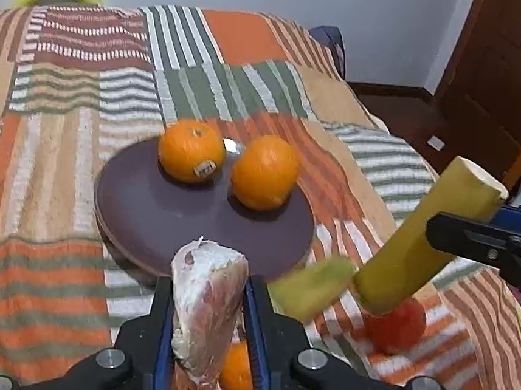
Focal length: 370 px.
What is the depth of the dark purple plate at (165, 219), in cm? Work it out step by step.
Physical span: about 18.6 cm
Edges: (94, 195), (313, 238)
Span in the image = sqrt((313 - 94)^2 + (238 - 195)^2) = 223 px
Distance = focal length * physical span / span in the image = 370 * 18.6 / 223 = 30.9 cm
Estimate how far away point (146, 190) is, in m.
0.33
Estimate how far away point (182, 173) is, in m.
0.33
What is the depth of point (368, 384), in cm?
6.9
